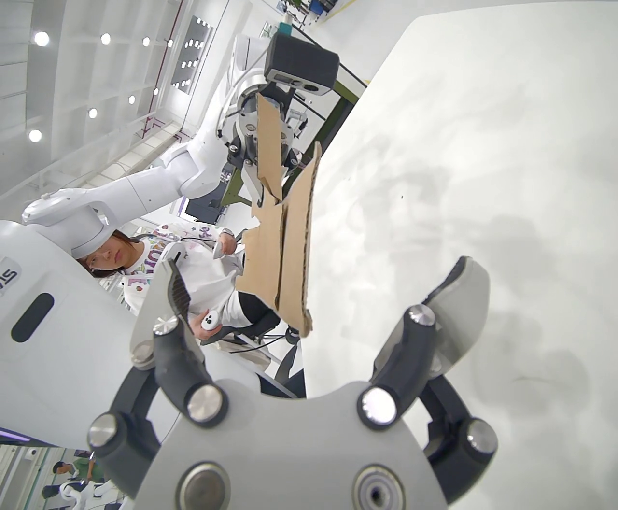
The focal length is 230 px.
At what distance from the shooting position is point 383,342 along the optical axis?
11.32 inches

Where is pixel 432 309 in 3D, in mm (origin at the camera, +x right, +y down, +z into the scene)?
(47, 25, 82)

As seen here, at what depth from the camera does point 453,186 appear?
0.888ft

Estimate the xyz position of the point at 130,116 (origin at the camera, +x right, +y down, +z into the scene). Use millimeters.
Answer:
(-4031, -2964, 5196)

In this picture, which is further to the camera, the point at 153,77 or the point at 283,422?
the point at 153,77

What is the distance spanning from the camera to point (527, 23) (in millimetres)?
236

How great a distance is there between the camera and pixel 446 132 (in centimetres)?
30.5

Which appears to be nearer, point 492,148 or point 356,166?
point 492,148

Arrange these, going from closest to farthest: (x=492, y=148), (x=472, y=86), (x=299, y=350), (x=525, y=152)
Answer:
1. (x=525, y=152)
2. (x=492, y=148)
3. (x=472, y=86)
4. (x=299, y=350)

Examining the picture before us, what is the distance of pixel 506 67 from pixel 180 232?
109.4cm

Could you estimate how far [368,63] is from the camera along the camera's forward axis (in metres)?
1.826

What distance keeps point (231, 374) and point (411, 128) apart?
0.586 m

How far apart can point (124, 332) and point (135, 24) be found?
633.7 cm

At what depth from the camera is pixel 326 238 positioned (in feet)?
1.654

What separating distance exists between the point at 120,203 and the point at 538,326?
2.148 feet

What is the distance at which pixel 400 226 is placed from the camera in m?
0.326

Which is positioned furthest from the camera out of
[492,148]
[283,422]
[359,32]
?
[359,32]

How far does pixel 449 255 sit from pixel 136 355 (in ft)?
0.919

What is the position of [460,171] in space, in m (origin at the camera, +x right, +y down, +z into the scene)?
(0.191, -0.085, 0.268)

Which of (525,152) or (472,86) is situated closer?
(525,152)

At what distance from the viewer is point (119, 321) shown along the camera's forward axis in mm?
383

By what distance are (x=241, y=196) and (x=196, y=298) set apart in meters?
0.524

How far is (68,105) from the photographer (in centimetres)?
370.5
